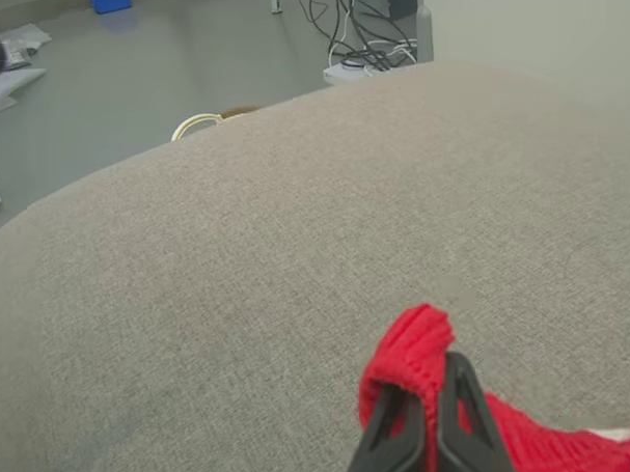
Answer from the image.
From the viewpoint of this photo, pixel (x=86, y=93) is 64.4 in away.
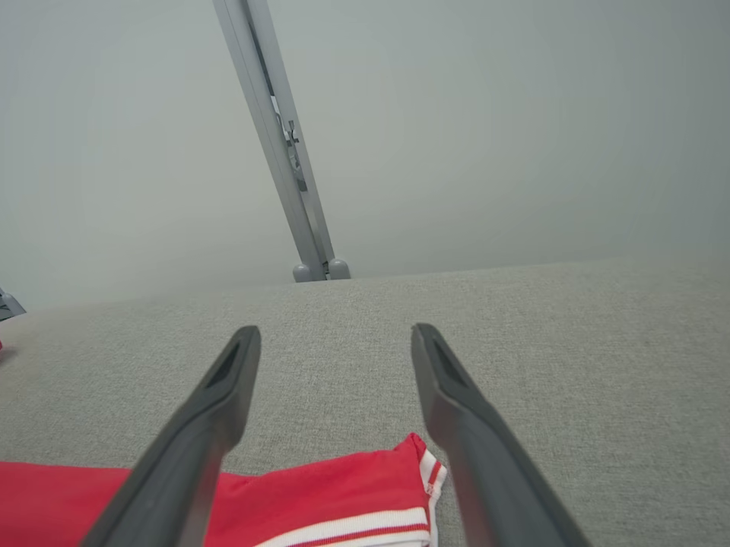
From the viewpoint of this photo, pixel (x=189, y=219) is 28.8 in away.
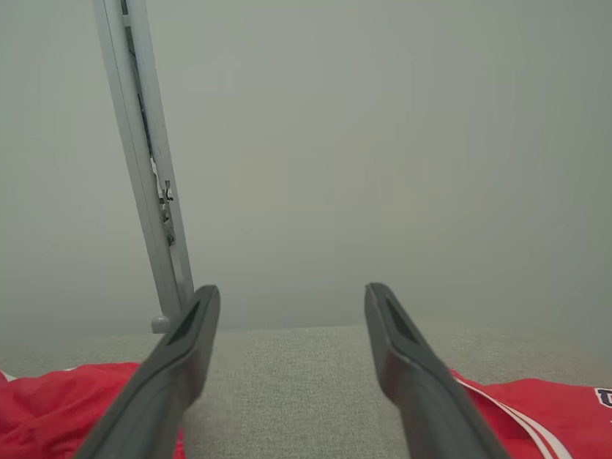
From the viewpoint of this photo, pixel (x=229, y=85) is 22.5 in away.
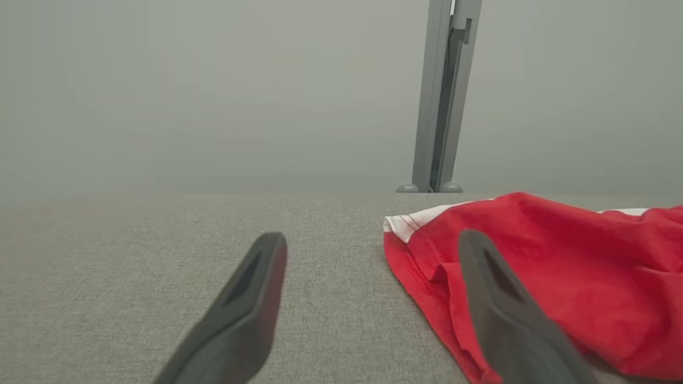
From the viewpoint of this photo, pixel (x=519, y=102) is 25.7 in away.
